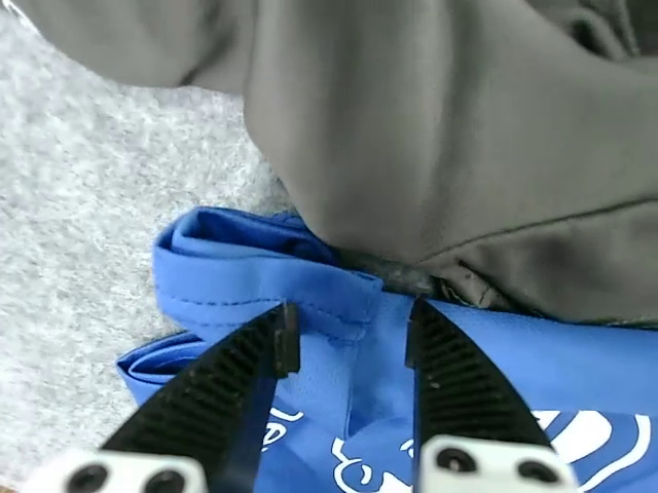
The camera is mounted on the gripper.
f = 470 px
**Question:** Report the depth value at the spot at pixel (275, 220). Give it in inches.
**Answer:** I'd estimate 5.5 in.

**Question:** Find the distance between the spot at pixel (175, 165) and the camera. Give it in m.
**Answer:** The depth is 0.142 m.

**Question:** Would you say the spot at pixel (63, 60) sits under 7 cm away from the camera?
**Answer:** no

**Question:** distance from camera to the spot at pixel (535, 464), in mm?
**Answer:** Somewhere near 73 mm.

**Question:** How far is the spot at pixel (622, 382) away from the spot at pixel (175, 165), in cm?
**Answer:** ~15.2 cm

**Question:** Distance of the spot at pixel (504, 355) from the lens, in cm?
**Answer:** 13.9 cm from the camera.

